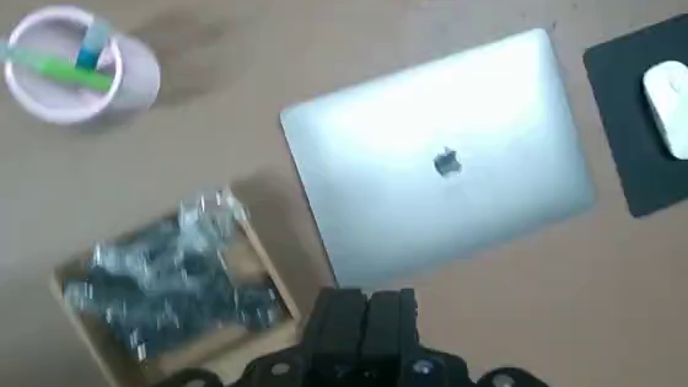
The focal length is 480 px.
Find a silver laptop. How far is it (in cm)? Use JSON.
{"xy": [435, 161], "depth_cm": 51.9}
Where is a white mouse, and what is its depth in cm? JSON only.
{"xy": [672, 90], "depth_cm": 52.5}
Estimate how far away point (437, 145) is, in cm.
51.8
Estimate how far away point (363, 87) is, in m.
0.505
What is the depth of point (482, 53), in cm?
51.7
